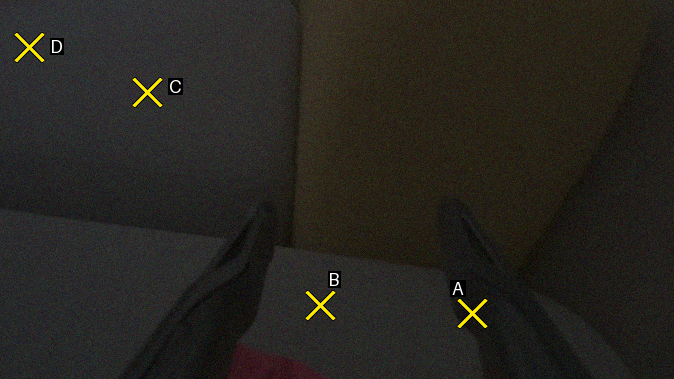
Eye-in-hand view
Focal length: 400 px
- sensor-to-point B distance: 12.1 inches.
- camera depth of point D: 22.8 inches.
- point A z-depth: 3.2 inches.
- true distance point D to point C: 8.0 inches.
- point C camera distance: 21.7 inches.
